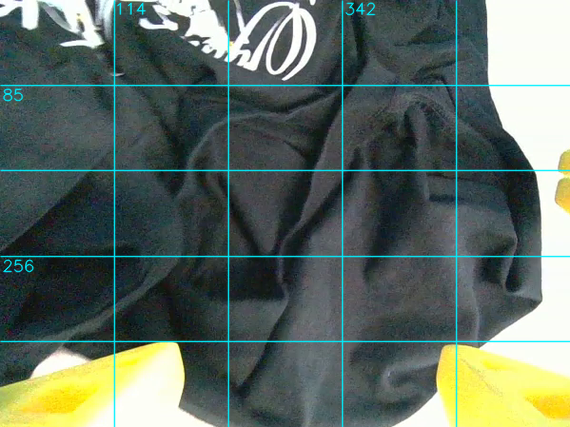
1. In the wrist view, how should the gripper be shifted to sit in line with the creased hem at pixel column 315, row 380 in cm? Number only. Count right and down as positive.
0.3, 7.8
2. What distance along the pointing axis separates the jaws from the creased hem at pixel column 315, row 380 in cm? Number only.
6.1
